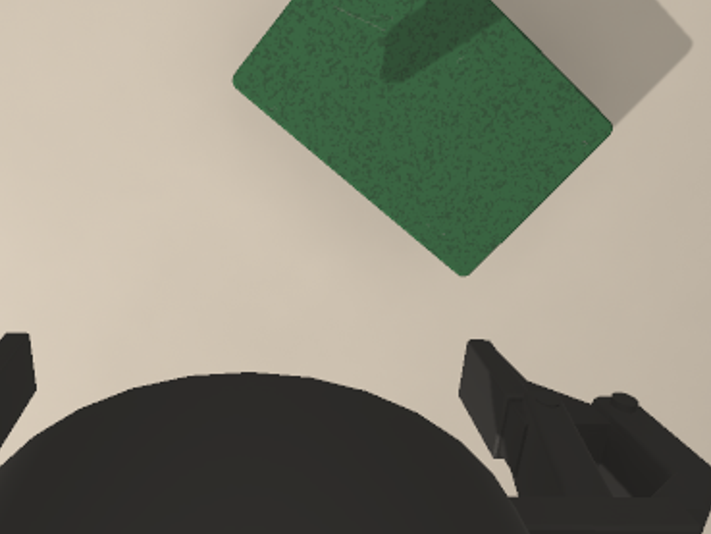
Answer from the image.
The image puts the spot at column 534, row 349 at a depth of 271 millimeters.
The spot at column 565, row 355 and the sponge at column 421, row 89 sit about 150 millimeters from each other.
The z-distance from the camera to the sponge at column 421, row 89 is 187 millimeters.
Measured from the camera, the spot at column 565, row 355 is 275 millimeters away.
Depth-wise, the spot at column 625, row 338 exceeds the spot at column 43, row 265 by 59 millimeters.
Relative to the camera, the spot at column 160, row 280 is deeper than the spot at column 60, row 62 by 38 millimeters.
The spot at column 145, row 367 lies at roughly 243 millimeters from the camera.
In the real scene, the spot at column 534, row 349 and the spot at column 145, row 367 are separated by 176 millimeters, point to point.
